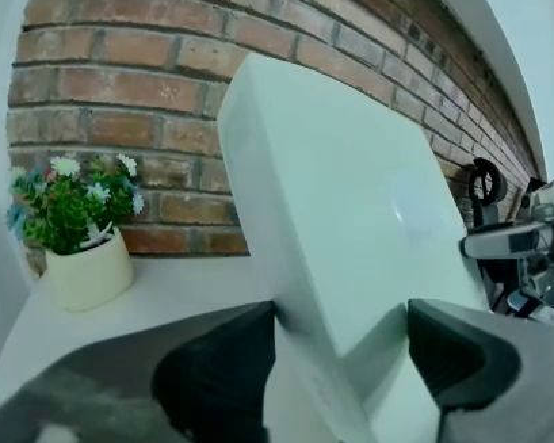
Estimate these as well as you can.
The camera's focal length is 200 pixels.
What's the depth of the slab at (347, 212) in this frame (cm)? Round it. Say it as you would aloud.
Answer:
Eight centimetres
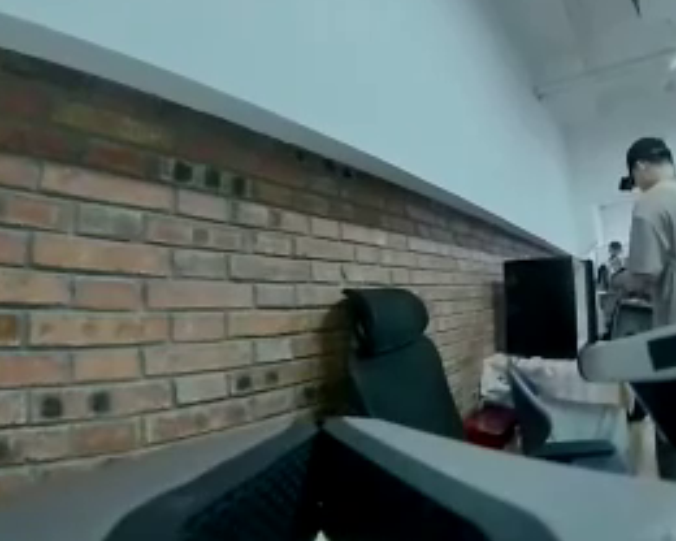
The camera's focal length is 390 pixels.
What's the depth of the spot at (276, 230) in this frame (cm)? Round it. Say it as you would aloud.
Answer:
Eighty-seven centimetres
